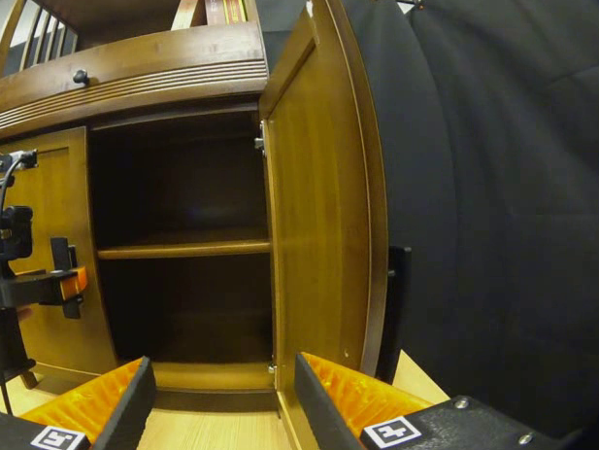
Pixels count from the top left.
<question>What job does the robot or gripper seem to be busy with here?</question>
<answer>It seems to be opening or closing the door of a wooden cabinet.</answer>
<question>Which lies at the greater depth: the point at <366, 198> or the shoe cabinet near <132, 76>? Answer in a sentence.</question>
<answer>The shoe cabinet near <132, 76> sits farther back.</answer>
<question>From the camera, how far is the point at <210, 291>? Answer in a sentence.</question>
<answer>That's 82.1 cm.</answer>
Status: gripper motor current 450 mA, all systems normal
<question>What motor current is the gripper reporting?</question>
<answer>The gripper is reporting a motor current of 450 mA.</answer>
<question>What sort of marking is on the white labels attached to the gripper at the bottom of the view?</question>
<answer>The labels carry a black and white square pattern, like a fiducial marker.</answer>
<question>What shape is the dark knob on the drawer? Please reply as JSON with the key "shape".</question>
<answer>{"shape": "round"}</answer>
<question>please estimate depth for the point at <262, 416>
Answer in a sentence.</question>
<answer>I'd say 50.7 cm.</answer>
